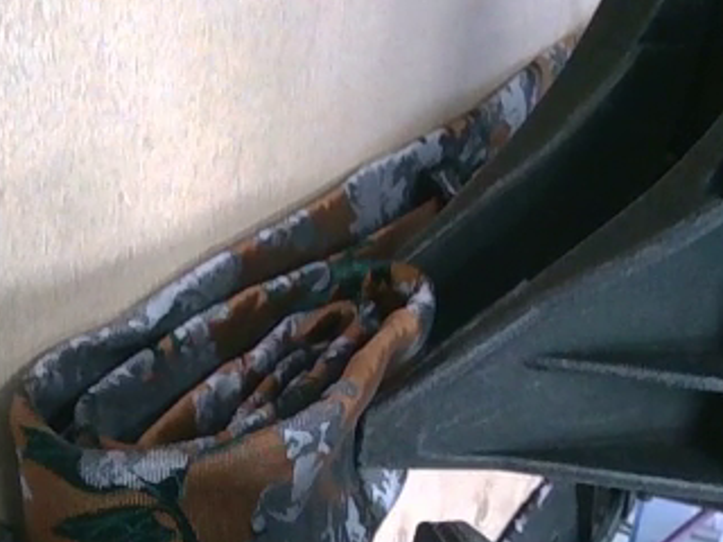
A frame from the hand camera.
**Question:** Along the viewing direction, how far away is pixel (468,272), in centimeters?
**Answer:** 20.4 cm.

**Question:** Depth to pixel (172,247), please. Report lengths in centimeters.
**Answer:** 17.0 cm.

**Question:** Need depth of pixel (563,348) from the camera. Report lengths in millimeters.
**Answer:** 179 mm.

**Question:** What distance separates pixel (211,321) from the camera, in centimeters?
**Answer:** 17.0 cm.

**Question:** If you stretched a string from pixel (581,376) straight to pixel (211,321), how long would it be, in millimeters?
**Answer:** 70 mm.

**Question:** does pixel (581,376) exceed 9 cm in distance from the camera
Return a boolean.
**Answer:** True

